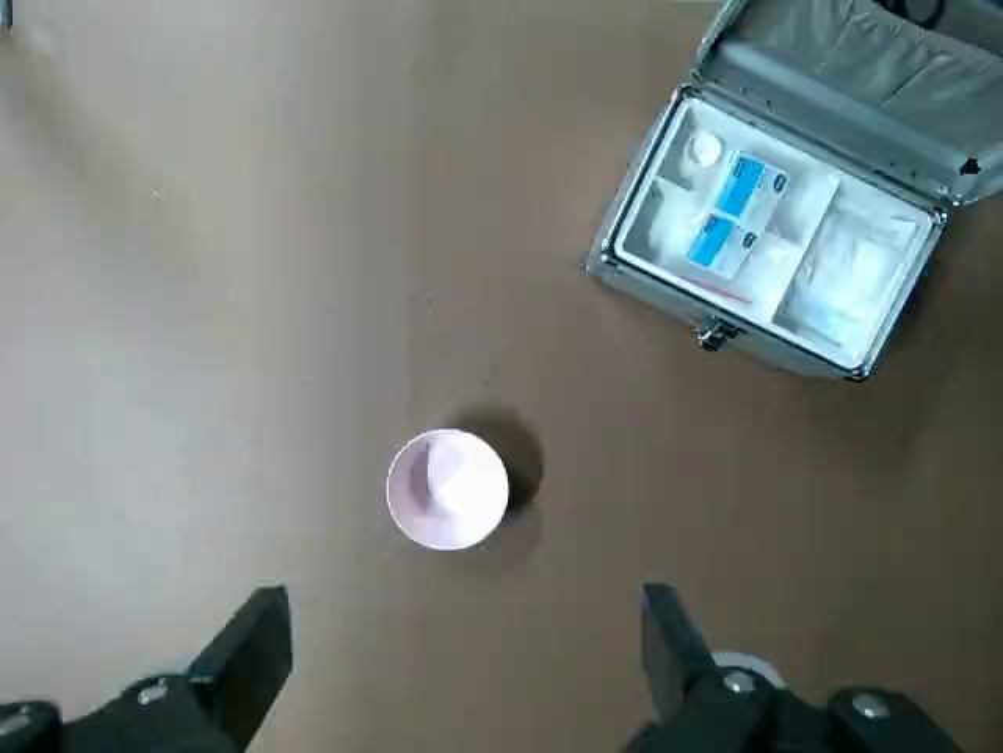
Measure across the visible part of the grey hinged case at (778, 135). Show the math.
True span ~ 24.5 cm
Opposite edges: (688, 83), (942, 231)
Apparent span = sqrt((942 - 688)**2 + (231 - 83)**2) = 294 px
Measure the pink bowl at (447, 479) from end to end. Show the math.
True span ~ 12.2 cm
Opposite edges: (386, 489), (508, 489)
Apparent span = 508 - 386 = 122 px
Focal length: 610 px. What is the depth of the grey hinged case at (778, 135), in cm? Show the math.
Distance from the camera = focal length * true span / apparent span = 610 * 24.5 / 294 = 50.8 cm
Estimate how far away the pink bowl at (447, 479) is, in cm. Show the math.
Distance from the camera = focal length * true span / apparent span = 610 * 12.2 / 122 = 61.0 cm
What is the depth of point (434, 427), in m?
0.63
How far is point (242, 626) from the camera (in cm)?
12.0
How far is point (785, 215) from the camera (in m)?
0.51
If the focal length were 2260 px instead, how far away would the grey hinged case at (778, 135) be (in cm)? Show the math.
Distance from the camera = focal length * true span / apparent span = 2260 * 24.5 / 294 = 188.3 cm
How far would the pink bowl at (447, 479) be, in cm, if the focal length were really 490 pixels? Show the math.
Distance from the camera = focal length * true span / apparent span = 490 * 12.2 / 122 = 49.0 cm
